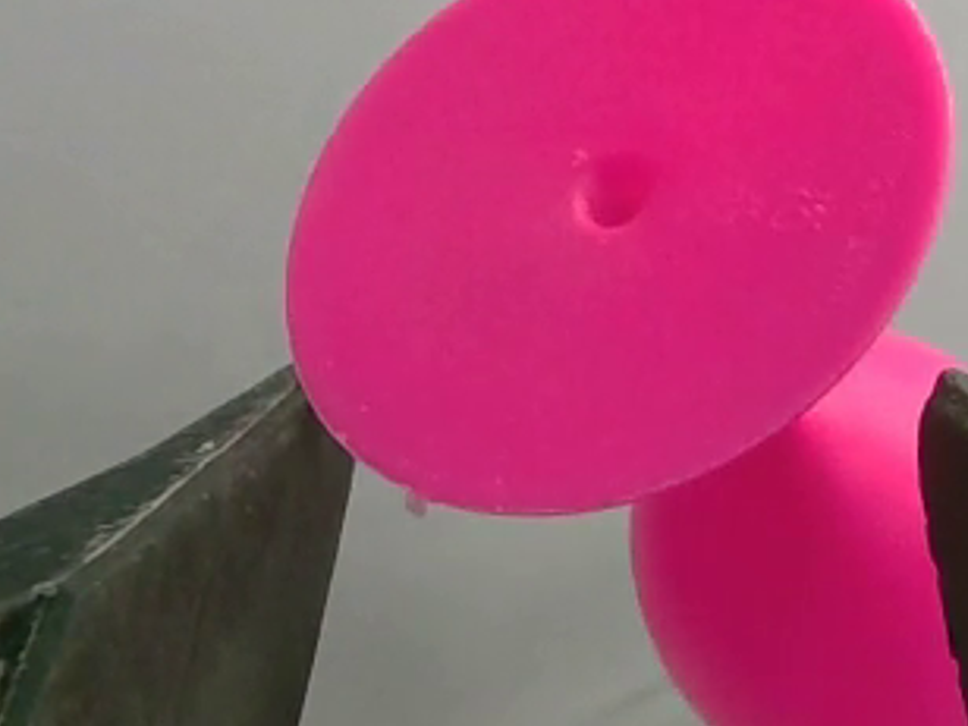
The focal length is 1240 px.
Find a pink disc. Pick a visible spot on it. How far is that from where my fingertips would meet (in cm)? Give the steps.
Where the fingertips would meet: pixel (628, 401), depth ≈ 14.9 cm
Pink disc: pixel (620, 212), depth ≈ 12.6 cm
Forward = object depth - fingertip depth = 12.6 - 14.9 = -2.3 cm
Right of the fingertips ≈ -0.1 cm
Down from the fingertips ≈ -2.2 cm
Straight-line distance = √(forward² + right² + down²) = √((-2.3)² + (-0.1)² + (-2.2)²) = 3.2 cm
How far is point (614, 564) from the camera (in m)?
0.565
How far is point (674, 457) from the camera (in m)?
0.111
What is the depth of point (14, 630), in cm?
7.5
